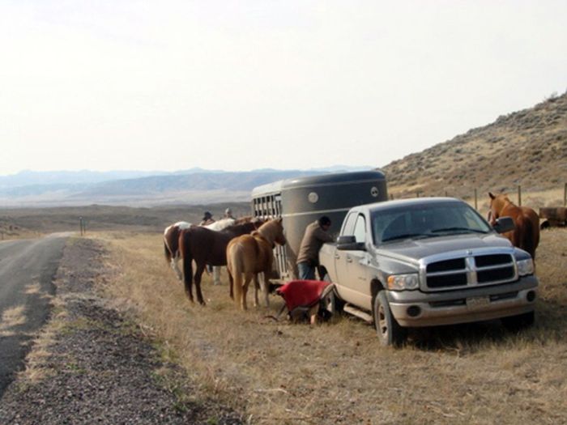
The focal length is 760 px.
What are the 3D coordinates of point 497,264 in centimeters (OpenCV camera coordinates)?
(257, 62, 908)

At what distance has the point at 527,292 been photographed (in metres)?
9.11

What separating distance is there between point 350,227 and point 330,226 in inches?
91.2

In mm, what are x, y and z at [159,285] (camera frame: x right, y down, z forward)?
(-2797, 1640, 17016)

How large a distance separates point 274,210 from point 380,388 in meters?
8.44

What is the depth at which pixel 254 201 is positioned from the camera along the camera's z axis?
17.9 m

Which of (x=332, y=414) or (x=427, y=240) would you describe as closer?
(x=332, y=414)

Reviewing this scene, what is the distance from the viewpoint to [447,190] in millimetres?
43438

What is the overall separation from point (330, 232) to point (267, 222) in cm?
140

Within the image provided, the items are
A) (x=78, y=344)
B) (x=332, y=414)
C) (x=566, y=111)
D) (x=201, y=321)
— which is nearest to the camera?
(x=332, y=414)

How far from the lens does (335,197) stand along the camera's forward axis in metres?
13.9

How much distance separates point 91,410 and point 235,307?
787 cm

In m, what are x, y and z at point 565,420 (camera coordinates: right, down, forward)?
(2.35, 1.73, 6.30)

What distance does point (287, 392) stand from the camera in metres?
7.26

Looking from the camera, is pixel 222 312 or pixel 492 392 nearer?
pixel 492 392

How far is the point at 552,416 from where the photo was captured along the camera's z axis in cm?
643

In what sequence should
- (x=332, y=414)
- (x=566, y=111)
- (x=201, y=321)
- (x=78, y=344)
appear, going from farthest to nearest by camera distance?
(x=566, y=111) → (x=201, y=321) → (x=78, y=344) → (x=332, y=414)

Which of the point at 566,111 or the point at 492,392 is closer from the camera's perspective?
the point at 492,392

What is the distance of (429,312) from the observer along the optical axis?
8859 millimetres

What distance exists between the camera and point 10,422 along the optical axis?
6.05 m

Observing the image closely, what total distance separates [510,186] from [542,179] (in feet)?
5.32

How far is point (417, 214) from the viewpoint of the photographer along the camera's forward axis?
34.4ft

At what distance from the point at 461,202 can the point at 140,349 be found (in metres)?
4.91
